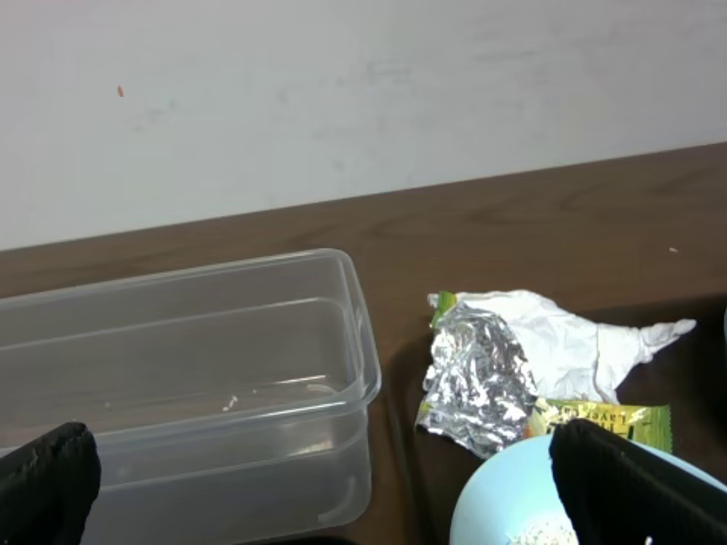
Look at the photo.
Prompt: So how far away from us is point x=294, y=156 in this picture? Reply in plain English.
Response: Roughly 571 millimeters from the viewpoint.

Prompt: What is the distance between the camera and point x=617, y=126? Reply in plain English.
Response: It's about 598 millimeters away.

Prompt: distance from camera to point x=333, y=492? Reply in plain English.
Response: 236 millimeters from the camera.

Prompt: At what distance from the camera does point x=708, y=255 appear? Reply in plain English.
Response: 428 millimeters.

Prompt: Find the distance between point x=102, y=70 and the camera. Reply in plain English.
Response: About 498 millimeters.

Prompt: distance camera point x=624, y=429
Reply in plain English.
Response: About 266 millimeters from the camera.

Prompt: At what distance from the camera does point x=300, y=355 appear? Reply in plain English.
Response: That's 338 millimeters.

